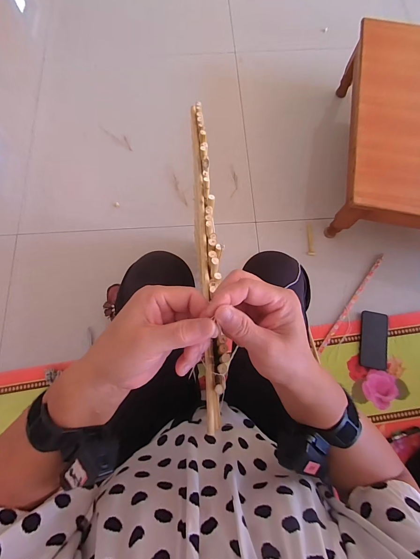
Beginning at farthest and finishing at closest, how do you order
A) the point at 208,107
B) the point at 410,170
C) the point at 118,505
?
1. the point at 208,107
2. the point at 410,170
3. the point at 118,505

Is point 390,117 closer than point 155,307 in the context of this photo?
No

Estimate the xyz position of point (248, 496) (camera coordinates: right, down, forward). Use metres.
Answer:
(0.040, 0.226, 0.290)

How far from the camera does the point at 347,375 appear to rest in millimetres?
799

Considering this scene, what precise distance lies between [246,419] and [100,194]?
34.28 inches

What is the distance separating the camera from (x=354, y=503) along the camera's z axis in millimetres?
304

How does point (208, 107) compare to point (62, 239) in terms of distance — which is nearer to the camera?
point (62, 239)

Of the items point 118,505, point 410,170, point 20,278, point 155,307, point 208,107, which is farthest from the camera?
point 208,107

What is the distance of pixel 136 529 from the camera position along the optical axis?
24.1cm

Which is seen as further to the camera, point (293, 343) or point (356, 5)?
point (356, 5)

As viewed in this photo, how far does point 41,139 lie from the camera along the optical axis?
3.263 ft

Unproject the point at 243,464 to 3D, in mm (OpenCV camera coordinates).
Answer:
(40, 225, 338)

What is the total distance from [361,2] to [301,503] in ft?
5.66

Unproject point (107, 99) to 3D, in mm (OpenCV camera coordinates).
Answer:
(-402, -707, 1094)

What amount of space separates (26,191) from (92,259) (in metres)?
0.34

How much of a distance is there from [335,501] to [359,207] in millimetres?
648

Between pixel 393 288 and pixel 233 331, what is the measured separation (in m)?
0.89

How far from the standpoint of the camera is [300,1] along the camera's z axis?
49.08 inches

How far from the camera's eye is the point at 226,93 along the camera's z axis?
1.09m

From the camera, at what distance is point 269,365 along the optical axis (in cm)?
22.8

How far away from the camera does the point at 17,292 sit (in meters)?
0.91

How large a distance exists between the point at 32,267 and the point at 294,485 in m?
0.96

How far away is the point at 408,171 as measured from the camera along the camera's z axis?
73.5 cm
